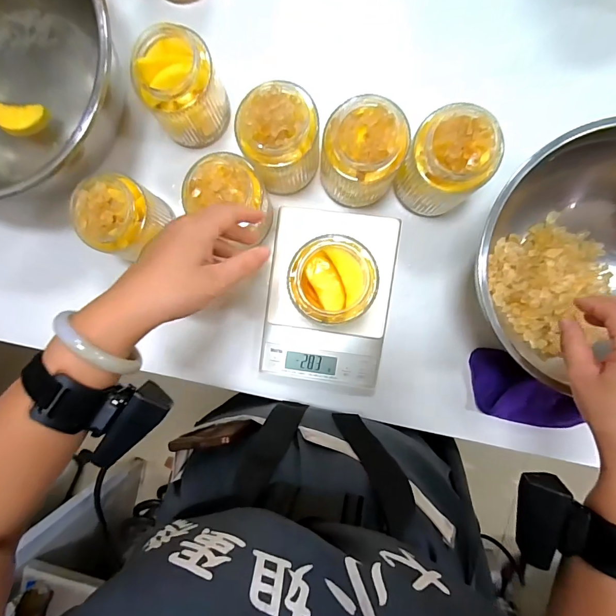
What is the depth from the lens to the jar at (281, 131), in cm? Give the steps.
Opposite edges: (276, 80), (276, 195)
Actual size parallel to the image plane: about 12.5 cm
Size in pixels = 195 - 80 = 115 px
Focal length: about 390 px
Depth = focal length * actual size / size in pixels = 390 * 12.5 / 115 = 42.4 cm
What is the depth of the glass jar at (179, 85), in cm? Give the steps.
Opposite edges: (154, 25), (205, 147)
Actual size parallel to the image plane: about 14.8 cm
Size in pixels = sqrt((205 - 154)^2 + (147 - 25)^2) = 132 px
Depth = focal length * actual size / size in pixels = 390 * 14.8 / 132 = 43.7 cm
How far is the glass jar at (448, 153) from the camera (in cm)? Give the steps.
Opposite edges: (479, 106), (423, 216)
Actual size parallel to the image plane: about 13.4 cm
Size in pixels = sqrt((479 - 423)^2 + (216 - 106)^2) = 123 px
Depth = focal length * actual size / size in pixels = 390 * 13.4 / 123 = 42.5 cm
